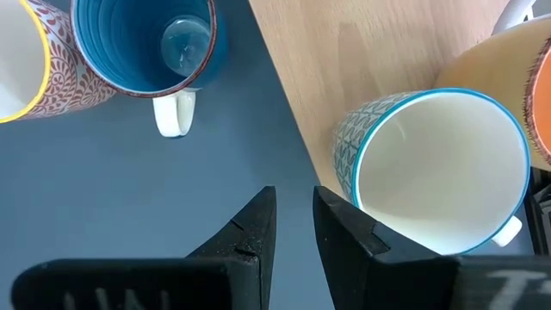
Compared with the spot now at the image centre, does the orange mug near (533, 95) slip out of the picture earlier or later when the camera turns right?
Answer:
later
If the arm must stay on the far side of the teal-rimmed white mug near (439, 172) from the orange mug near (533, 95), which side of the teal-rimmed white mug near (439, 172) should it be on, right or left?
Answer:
left
